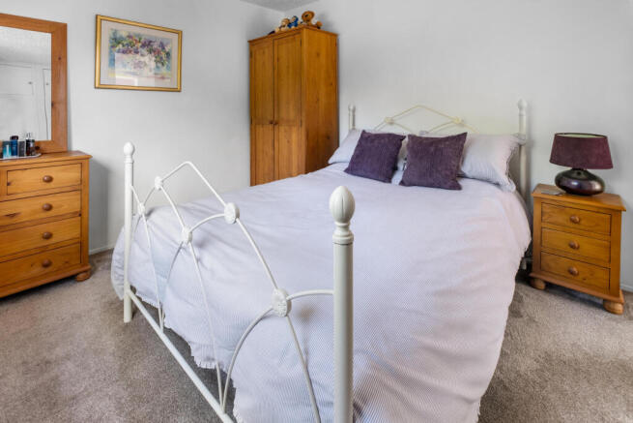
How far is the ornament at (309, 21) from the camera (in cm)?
270.0
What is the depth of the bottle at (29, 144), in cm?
192.0
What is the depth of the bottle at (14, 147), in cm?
190.0
